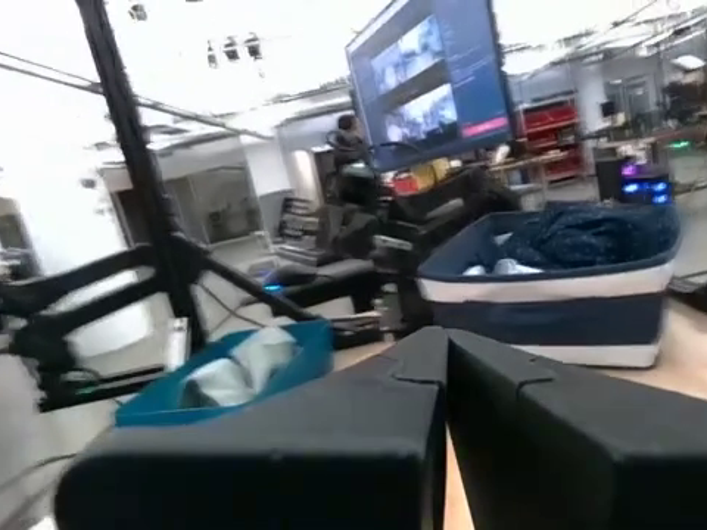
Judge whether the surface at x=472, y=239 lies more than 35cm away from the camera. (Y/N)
Y
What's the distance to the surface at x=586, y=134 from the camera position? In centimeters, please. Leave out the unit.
484.6
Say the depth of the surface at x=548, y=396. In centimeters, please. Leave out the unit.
5.9
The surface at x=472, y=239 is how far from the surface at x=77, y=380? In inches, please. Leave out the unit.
27.3
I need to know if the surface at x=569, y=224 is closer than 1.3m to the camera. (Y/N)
Y
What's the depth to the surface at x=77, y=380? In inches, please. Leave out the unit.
33.2
